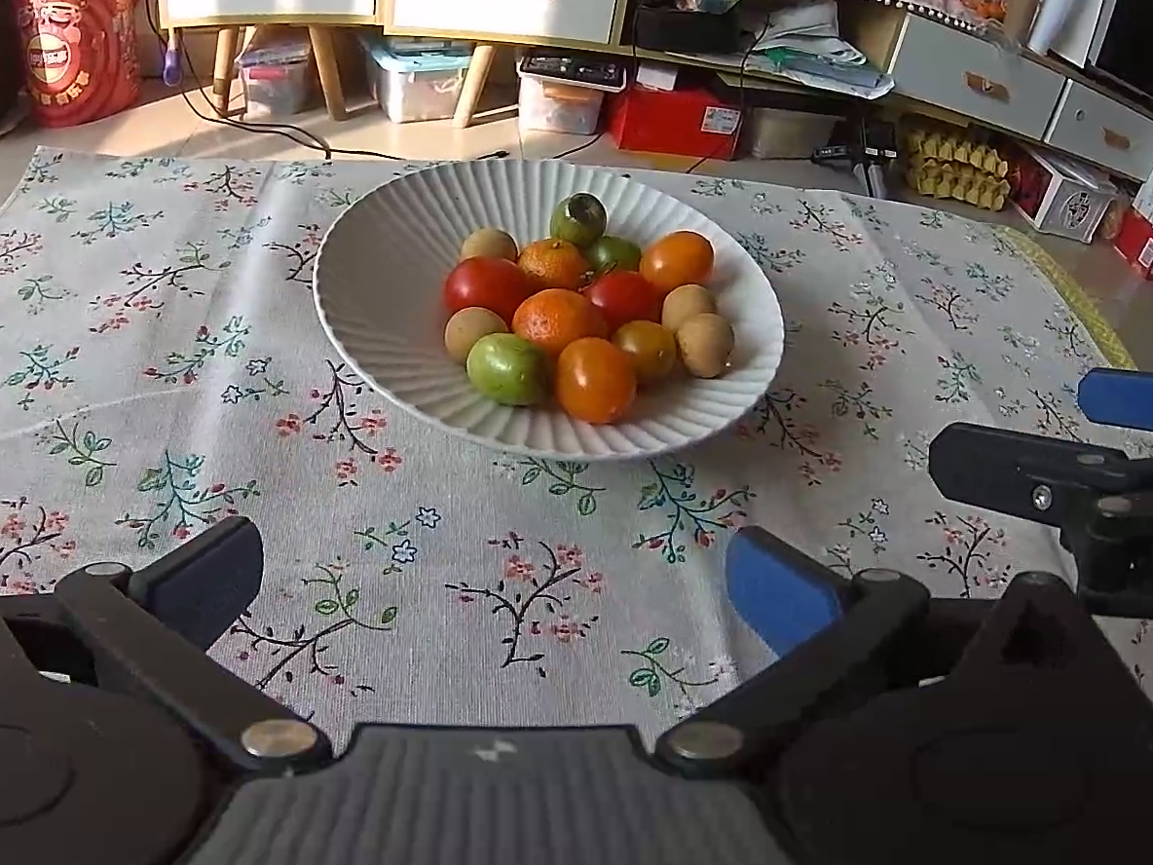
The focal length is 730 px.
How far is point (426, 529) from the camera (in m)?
0.263
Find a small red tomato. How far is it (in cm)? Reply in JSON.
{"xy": [497, 285], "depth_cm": 31.2}
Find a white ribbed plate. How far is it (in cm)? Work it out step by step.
Pixel: (383, 263)
Edges: (316, 264), (782, 353)
Span in the image = √((782 - 316)² + (353 - 264)²) = 474 px
True span ≈ 20.3 cm
Depth = focal length × true span / span in the image = 730 × 20.3 / 474 = 31.3 cm
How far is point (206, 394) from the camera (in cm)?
29.7
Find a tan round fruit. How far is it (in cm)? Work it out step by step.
Pixel: (708, 333)
Edges: (700, 314), (714, 377)
Span in the image = √((714 - 700)² + (377 - 314)²) = 65 px
True span ≈ 2.6 cm
Depth = focal length × true span / span in the image = 730 × 2.6 / 65 = 29.2 cm
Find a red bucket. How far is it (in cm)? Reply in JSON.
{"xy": [75, 30], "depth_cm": 104.7}
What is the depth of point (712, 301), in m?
0.308
